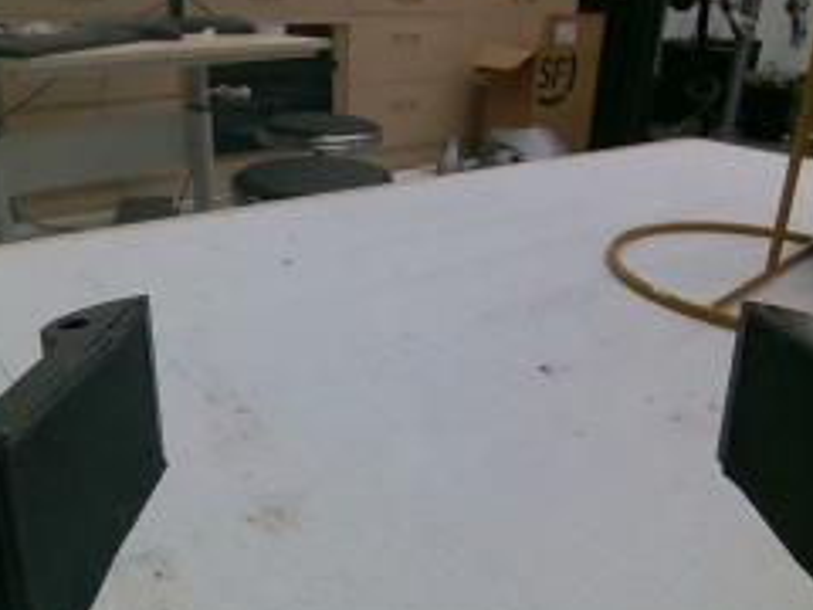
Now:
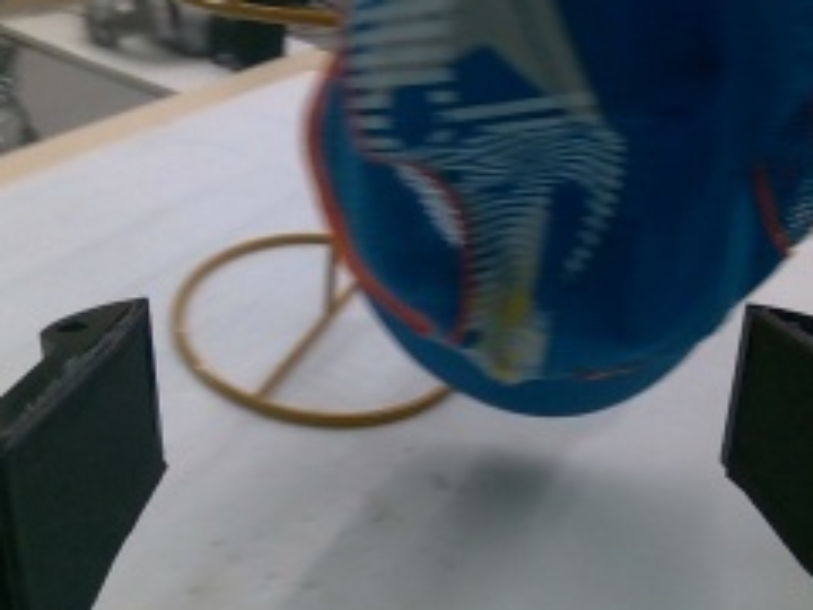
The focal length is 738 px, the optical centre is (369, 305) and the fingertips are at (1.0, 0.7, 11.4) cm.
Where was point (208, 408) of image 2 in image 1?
[660, 314]
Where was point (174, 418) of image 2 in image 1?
[626, 317]
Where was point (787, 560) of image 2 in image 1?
out of view
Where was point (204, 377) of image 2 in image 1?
[653, 296]
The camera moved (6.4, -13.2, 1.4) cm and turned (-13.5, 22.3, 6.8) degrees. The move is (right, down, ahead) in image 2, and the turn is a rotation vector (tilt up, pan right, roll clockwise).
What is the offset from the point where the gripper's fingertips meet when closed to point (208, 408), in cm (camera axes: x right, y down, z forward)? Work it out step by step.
Match in image 1: (660, 314)
Lens distortion: small
Corrected for the turn = (660, 314) rotated by (13.5, -22.3, -6.8) degrees = (351, 124)
Parallax in y = 124 - 408 = -284 px
Pixels from centre = 124 - 305 = -181 px
Depth = (focal length · move down - pixels from centre · move ahead) / parallax = (738 · (-13.2) - (-181) · 1.4) / (-284) = (-9741.6 - (-253.4)) / (-284) = -9488.2 / (-284) = 33.4 cm
Right of the camera = (x - centre x) · depth / focal length = (208 - 369) · 33.4 / 738 = -7.3 cm
Down from the camera = (y - centre y) · depth / focal length = (408 - 305) · 33.4 / 738 = 4.7 cm
From the fingertips = (right, down, depth) - fingertips = (-7.3, 4.7, 33.4) - (1.0, 0.7, 11.4) = (-8.3, 4.0, 22.0) cm
Between the fingers? no
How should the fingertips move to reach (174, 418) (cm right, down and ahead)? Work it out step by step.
Match in image 1: (626, 317)
Lens distortion: small
Corrected for the turn = (626, 317) rotated by (13.5, -22.3, -6.8) degrees = (320, 130)
Parallax in y = 130 - 418 = -288 px
Pixels from centre = 130 - 305 = -175 px
Depth = (focal length · move down - pixels from centre · move ahead) / parallax = (738 · (-13.2) - (-175) · 1.4) / (-288) = (-9741.6 - (-245)) / (-288) = -9496.6 / (-288) = 33.0 cm
Right of the camera = (x - centre x) · depth / focal length = (174 - 369) · 33.0 / 738 = -8.7 cm
Down from the camera = (y - centre y) · depth / focal length = (418 - 305) · 33.0 / 738 = 5.1 cm
From the fingertips = (right, down, depth) - fingertips = (-8.7, 5.1, 33.0) - (1.0, 0.7, 11.4) = (-9.7, 4.4, 21.6) cm
Between the fingers? no
